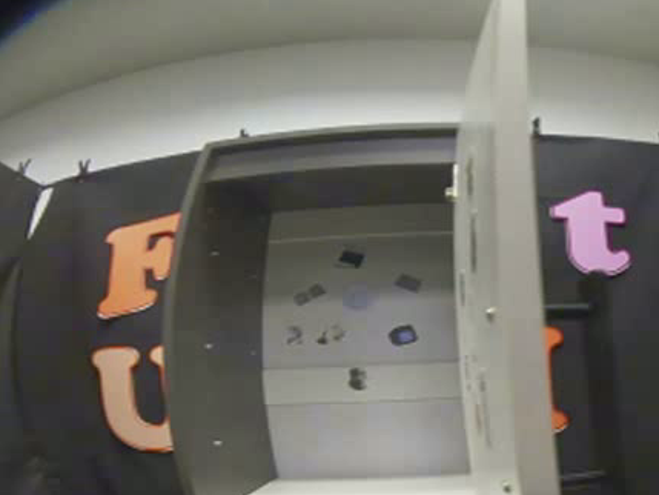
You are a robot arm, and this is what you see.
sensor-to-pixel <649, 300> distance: 946 mm
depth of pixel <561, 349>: 960 mm
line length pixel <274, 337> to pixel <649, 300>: 847 mm
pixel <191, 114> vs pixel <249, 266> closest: pixel <249, 266>
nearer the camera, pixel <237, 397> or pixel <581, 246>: pixel <237, 397>
